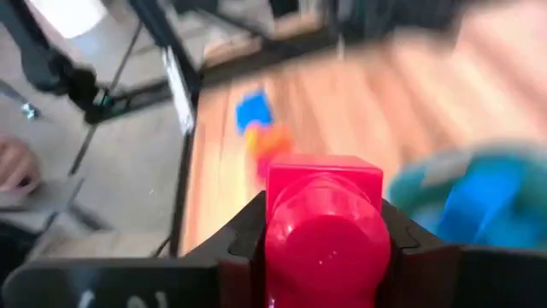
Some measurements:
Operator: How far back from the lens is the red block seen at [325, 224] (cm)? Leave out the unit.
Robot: 5.8
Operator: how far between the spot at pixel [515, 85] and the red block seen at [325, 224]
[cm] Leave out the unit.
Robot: 46.7
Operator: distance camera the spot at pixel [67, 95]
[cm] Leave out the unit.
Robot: 57.1
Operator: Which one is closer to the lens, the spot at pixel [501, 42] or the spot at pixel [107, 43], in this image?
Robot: spot at pixel [501, 42]
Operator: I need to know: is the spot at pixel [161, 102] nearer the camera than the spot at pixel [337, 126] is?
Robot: no
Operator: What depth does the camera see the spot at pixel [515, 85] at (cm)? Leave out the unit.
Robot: 37.8
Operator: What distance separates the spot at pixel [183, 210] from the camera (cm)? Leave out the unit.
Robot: 42.4
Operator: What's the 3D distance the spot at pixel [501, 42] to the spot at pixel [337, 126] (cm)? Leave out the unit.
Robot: 29.4
